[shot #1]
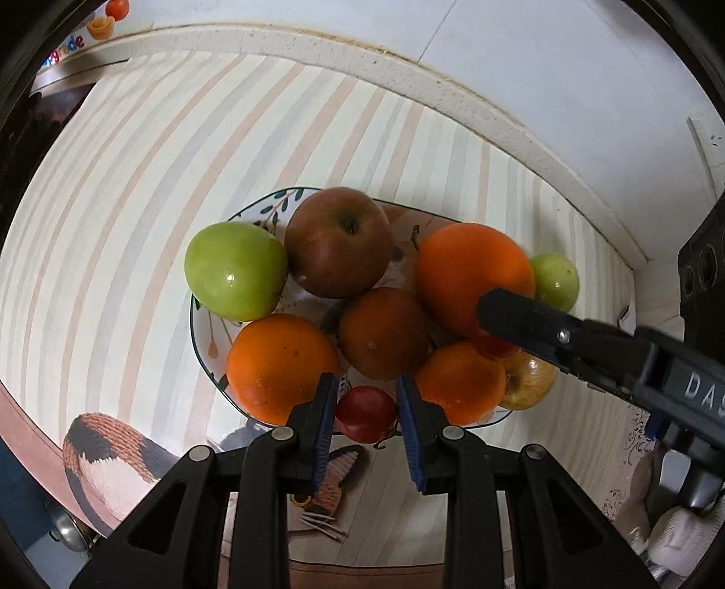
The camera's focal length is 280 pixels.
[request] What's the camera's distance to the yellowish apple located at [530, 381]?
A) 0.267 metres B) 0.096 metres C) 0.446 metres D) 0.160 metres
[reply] D)
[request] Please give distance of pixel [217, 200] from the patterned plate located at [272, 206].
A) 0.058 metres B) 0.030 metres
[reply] A)
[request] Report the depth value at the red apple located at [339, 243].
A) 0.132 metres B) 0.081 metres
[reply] A)
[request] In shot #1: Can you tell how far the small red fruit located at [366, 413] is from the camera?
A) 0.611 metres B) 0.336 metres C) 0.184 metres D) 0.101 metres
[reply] D)
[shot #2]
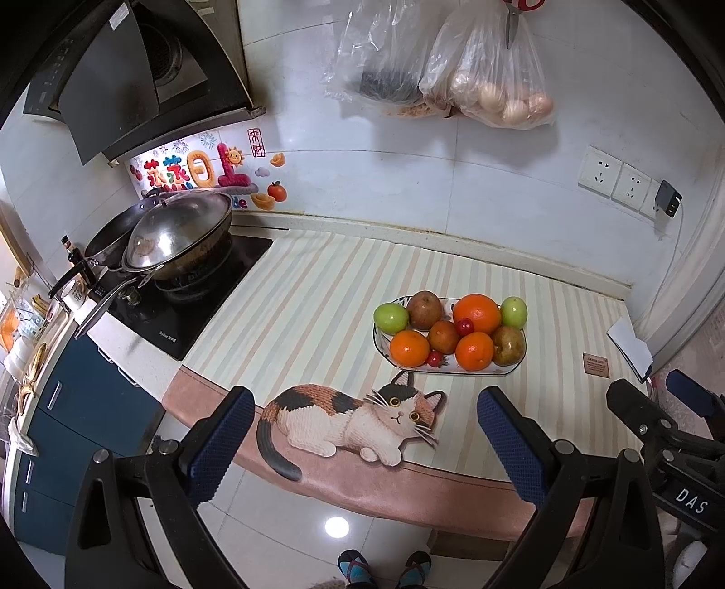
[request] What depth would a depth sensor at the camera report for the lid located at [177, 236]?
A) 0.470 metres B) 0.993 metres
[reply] A)
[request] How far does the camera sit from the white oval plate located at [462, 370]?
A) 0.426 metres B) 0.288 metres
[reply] A)
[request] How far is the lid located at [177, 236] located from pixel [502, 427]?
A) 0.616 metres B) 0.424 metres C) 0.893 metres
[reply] A)
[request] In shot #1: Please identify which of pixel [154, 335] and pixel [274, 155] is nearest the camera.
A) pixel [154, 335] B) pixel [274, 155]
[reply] A)
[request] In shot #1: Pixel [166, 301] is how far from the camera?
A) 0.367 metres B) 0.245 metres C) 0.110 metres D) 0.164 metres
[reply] D)
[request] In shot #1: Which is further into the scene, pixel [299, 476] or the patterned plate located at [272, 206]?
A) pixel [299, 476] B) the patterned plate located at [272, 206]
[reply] B)
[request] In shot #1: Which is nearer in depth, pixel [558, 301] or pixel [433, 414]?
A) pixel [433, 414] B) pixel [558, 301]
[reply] A)
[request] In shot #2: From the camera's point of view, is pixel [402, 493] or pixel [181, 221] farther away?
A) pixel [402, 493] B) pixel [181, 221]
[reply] B)
